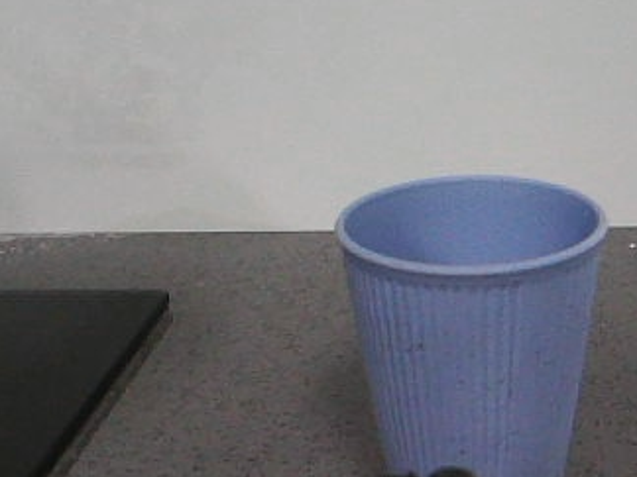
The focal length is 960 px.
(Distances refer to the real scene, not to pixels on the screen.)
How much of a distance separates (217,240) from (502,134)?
177 mm

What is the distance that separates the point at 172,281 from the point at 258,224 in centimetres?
8.0

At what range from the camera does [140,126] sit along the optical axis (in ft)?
1.887

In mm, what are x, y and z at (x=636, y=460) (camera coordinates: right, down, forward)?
(115, 81, 338)

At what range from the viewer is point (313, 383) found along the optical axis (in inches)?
16.31

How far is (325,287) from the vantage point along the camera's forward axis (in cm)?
50.2

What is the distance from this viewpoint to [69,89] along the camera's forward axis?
1.881 feet

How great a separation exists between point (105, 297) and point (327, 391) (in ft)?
0.474

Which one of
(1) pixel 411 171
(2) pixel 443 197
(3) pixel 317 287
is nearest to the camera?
(2) pixel 443 197

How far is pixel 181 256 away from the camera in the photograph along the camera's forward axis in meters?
0.557

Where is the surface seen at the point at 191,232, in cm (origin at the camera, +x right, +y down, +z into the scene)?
(-7.5, -0.3, 58.9)

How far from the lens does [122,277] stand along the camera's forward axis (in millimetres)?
535

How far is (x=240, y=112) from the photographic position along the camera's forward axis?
1.845ft

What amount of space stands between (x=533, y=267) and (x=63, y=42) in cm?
38.9

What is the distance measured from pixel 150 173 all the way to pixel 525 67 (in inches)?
8.94

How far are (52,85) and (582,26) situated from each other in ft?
0.981

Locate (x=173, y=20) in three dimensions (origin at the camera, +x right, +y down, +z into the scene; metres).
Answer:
(-0.078, -0.119, 0.550)

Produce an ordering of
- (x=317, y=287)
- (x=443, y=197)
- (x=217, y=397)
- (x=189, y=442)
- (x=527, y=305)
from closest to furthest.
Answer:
1. (x=527, y=305)
2. (x=443, y=197)
3. (x=189, y=442)
4. (x=217, y=397)
5. (x=317, y=287)

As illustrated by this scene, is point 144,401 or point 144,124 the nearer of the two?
point 144,401

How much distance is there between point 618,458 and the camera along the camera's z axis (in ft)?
1.116

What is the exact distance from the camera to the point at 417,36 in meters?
0.532

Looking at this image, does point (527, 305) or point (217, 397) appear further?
point (217, 397)

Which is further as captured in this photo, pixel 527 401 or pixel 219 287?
pixel 219 287
